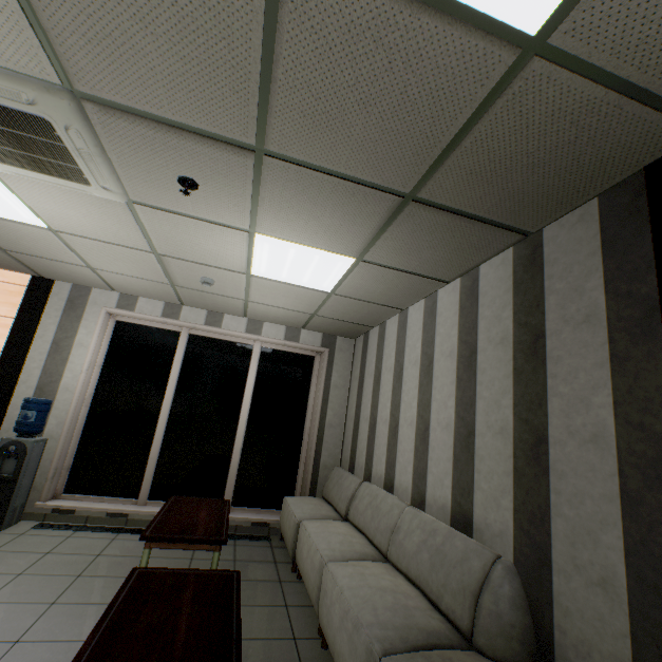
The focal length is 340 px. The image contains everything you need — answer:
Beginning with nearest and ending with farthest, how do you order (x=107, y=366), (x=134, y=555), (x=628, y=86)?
(x=628, y=86) → (x=134, y=555) → (x=107, y=366)

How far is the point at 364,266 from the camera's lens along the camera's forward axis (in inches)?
131

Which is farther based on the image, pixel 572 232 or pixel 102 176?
pixel 102 176

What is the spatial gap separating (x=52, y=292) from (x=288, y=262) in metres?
4.14

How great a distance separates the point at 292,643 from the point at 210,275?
12.1 feet

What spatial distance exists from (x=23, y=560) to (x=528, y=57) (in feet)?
18.6

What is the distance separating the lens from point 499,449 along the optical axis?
2.39m

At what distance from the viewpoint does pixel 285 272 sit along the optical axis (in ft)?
12.2

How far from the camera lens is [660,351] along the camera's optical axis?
1571 mm

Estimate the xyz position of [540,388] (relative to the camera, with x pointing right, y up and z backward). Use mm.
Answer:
(1342, -368, -2164)

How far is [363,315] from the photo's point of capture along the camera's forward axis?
188 inches

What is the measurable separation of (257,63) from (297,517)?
4418mm

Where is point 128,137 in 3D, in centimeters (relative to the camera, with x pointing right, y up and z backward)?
(-124, 118, -208)

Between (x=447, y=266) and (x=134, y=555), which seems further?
(x=134, y=555)

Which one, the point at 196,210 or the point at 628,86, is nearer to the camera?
the point at 628,86

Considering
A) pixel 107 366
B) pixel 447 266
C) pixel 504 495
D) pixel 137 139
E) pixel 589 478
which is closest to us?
pixel 589 478

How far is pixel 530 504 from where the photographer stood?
207 centimetres

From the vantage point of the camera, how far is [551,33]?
128 centimetres

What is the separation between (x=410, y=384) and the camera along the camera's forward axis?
12.6 feet

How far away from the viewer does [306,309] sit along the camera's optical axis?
490 centimetres

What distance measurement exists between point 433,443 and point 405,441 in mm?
546

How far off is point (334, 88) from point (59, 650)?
13.0ft

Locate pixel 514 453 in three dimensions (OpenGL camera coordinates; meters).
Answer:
(1.23, -0.82, -2.26)
